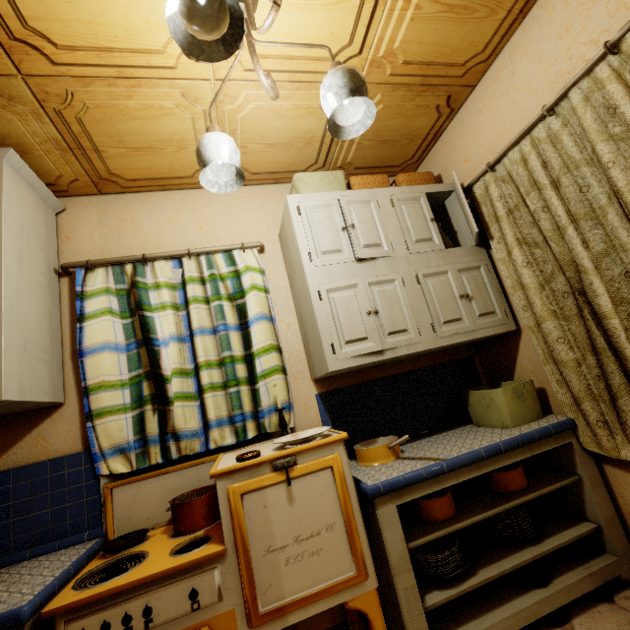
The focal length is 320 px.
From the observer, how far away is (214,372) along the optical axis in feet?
6.48

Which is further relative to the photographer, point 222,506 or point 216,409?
point 216,409

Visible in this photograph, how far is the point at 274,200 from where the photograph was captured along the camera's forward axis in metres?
2.48

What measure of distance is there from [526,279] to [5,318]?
2691mm

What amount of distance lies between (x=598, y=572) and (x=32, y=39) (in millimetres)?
3513

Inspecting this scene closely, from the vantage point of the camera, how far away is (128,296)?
2.03 meters

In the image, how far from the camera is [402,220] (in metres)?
2.08

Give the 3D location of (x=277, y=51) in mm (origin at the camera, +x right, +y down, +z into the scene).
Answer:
(-190, -1319, 1578)

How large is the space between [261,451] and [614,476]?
6.12 feet

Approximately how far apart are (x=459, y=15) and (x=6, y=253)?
2560 mm

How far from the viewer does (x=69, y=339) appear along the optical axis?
1.92m

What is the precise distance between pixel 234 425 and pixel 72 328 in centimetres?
117

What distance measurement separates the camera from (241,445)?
1.98 m

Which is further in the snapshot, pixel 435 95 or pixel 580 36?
pixel 435 95

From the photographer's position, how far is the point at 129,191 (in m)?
2.24

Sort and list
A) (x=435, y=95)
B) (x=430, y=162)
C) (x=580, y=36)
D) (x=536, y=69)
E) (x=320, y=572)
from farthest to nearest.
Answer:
(x=430, y=162)
(x=435, y=95)
(x=536, y=69)
(x=580, y=36)
(x=320, y=572)

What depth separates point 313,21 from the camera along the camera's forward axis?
4.88 feet

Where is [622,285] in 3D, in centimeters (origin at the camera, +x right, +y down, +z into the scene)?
(137, -13, 140)

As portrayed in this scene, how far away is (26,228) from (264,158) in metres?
1.47

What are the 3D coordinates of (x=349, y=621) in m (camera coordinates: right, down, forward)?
(0.19, 1.67, 1.71)

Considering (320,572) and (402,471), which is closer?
(320,572)

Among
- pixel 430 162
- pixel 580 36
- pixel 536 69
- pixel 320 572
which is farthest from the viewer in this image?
pixel 430 162

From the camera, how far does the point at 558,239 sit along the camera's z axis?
1.58 metres
